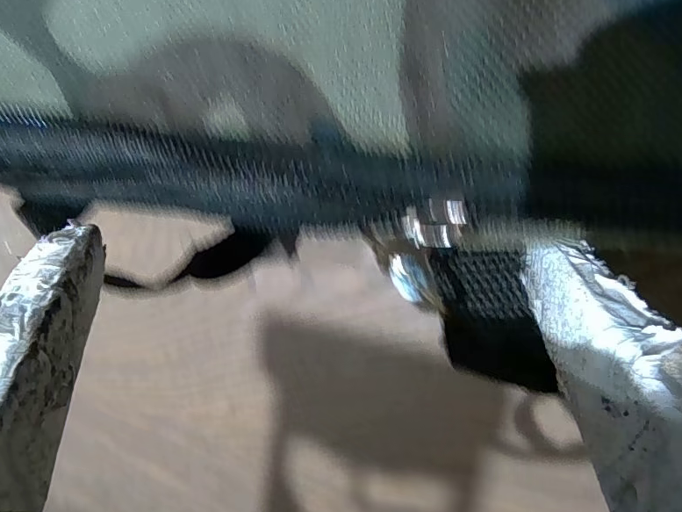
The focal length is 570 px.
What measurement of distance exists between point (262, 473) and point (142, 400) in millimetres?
98

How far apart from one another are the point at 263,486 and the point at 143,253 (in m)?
0.16

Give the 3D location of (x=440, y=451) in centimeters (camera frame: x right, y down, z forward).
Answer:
(4.9, 9.9, 29.0)

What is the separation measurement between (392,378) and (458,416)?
0.118ft

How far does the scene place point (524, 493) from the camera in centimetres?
27.7

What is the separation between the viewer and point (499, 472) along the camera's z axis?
28.0 centimetres

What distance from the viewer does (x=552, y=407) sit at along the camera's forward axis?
26.4cm

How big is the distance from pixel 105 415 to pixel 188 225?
0.17 m

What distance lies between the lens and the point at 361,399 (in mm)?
302

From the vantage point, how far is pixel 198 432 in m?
0.35

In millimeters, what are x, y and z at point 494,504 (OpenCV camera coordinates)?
(74, 122, 284)

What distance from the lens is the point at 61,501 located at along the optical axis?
0.43 m

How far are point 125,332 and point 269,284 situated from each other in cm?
11.9

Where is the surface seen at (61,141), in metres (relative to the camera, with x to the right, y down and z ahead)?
(-0.064, -0.026, 0.123)

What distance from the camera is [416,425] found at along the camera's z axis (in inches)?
11.50

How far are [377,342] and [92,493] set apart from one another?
0.917 feet

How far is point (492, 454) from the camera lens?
0.918 ft

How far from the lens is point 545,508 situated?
274 mm
